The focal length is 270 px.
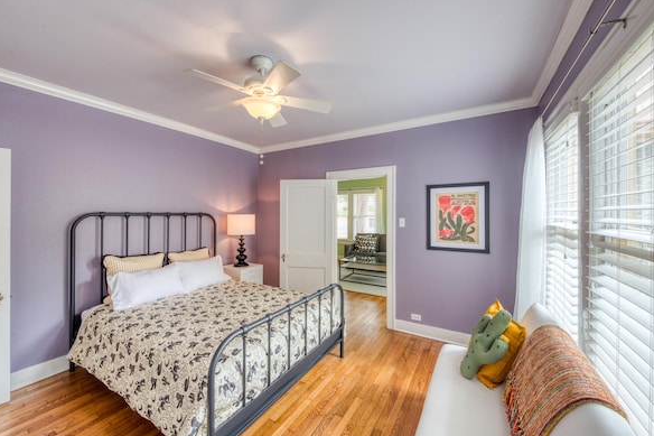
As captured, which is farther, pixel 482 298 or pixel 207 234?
pixel 207 234

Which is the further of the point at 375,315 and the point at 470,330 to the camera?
the point at 375,315

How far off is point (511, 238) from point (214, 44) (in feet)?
10.7

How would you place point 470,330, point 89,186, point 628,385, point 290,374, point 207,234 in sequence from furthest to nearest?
point 207,234 → point 470,330 → point 89,186 → point 290,374 → point 628,385

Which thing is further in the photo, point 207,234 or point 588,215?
point 207,234

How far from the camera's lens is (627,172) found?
4.16 ft

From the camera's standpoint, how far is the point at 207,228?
3846 millimetres

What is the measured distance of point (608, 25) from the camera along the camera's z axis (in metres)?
1.26

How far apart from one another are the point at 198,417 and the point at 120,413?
45.2 inches

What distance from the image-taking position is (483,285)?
122 inches

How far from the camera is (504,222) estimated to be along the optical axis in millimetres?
2990

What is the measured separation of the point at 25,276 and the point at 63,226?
1.62 feet

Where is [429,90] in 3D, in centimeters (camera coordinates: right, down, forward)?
(96, -120, 260)

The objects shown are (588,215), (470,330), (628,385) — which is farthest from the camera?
(470,330)

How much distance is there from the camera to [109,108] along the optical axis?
9.13 ft

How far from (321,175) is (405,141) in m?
1.30

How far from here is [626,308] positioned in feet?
3.78

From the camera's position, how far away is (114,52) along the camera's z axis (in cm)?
191

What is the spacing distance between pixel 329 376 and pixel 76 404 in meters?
2.07

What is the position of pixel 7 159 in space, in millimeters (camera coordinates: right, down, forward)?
(-2538, -461, 2059)

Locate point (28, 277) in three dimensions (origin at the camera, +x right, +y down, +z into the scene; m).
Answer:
(-2.64, 0.53, 2.30)

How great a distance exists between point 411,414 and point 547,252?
1.68m

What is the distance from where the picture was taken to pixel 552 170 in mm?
2274
